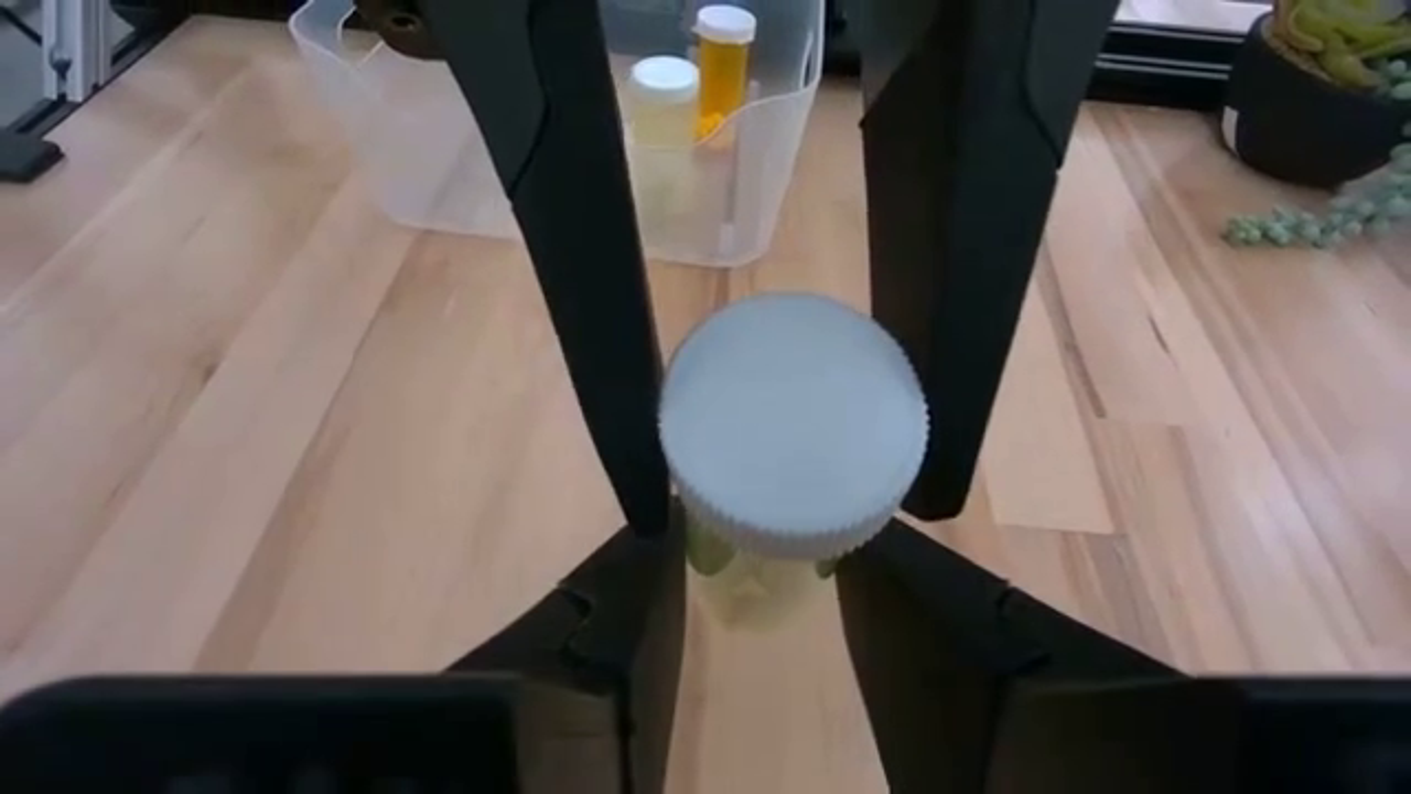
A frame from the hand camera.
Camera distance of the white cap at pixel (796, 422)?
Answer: 6.9 cm
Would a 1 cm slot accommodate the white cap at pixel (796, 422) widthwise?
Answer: no
